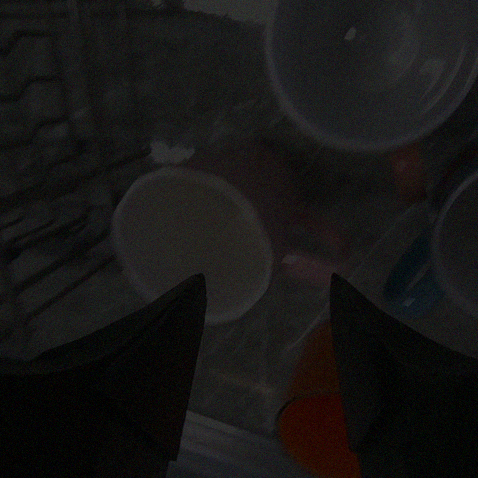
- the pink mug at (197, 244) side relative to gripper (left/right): left
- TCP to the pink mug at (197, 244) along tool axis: 56 mm
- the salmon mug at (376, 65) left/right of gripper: right
